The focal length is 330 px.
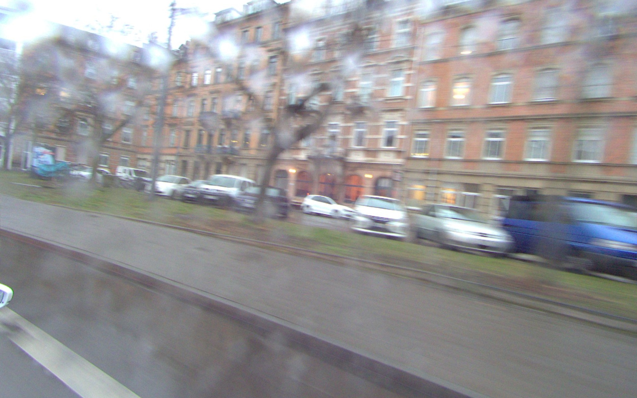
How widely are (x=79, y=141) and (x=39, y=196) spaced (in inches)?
1399

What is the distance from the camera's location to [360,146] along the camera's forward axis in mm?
26073

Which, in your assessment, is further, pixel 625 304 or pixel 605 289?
pixel 605 289

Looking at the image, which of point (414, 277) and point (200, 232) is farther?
point (200, 232)

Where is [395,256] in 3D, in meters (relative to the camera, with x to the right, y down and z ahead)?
(1.74, 1.07, 7.52)

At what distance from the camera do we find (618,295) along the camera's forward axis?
5.83m

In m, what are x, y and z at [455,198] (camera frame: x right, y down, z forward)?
(9.13, -0.61, 22.00)

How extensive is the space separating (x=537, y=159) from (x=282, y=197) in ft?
51.1

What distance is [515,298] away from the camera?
17.1 feet

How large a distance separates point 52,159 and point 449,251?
2738cm

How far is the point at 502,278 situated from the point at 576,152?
2446 millimetres

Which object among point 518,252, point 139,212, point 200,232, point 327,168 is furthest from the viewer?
point 327,168

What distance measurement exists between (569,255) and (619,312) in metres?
3.88

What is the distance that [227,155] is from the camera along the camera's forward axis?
110ft

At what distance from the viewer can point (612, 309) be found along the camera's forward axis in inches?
191

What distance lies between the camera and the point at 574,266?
7.83 meters

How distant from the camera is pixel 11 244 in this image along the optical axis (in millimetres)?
6509

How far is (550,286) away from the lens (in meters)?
5.62

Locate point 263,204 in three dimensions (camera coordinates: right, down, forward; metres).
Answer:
(-1.72, -0.09, 9.96)

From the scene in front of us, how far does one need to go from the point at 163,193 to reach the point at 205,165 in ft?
61.7

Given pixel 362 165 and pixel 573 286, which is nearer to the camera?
pixel 573 286

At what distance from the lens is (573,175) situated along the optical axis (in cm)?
570

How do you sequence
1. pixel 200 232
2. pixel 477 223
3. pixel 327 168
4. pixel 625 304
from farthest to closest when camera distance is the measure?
pixel 327 168 → pixel 477 223 → pixel 200 232 → pixel 625 304
